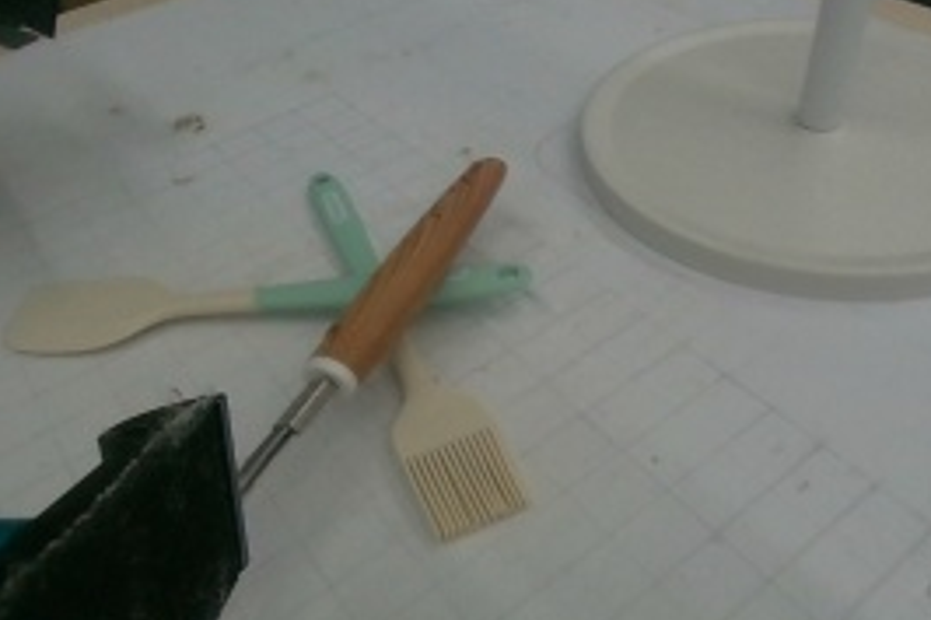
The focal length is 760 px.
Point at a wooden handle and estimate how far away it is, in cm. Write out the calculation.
Pixel: (362, 338)
Opposite edges: (393, 249), (437, 285)
Span in the image = √((437 - 393)² + (285 - 249)²) = 57 px
Real span ≈ 1.9 cm
Distance from the camera = focal length · real span / span in the image = 760 · 1.9 / 57 = 25.3 cm
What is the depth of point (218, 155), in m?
0.376
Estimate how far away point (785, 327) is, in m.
0.269
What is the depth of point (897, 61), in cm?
36.4
